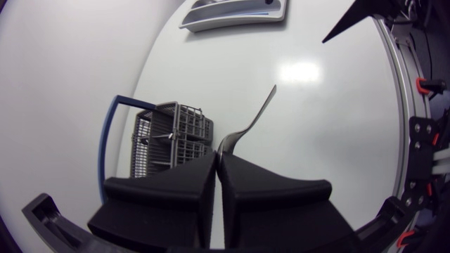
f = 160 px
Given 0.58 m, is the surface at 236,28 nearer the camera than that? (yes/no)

yes

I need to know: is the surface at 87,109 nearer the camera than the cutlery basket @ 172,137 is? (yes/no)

no

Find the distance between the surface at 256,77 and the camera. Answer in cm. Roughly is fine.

34 cm

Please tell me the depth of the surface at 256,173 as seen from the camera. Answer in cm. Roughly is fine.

6 cm

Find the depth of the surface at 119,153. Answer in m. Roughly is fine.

0.59 m

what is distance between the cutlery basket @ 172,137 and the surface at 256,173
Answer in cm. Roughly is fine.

21 cm

